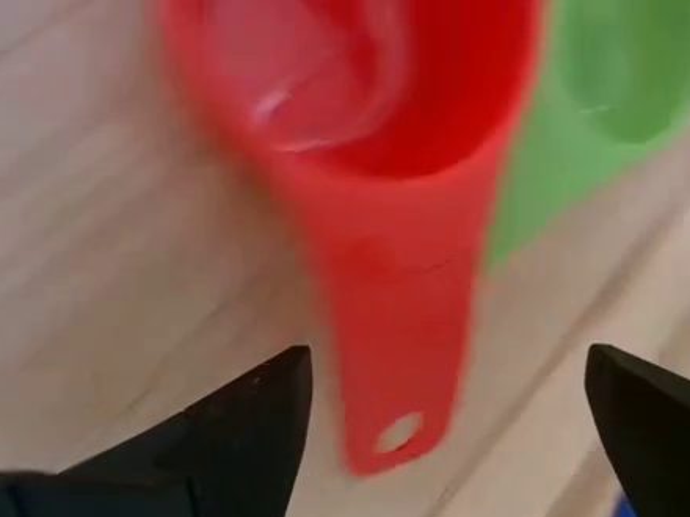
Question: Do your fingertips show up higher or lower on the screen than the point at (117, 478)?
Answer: higher

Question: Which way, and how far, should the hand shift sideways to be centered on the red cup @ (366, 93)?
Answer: left by 18 mm

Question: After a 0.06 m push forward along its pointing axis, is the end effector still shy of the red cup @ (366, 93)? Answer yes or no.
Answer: no

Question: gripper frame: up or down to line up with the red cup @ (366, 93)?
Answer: up

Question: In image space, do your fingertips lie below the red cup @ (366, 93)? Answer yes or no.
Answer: yes

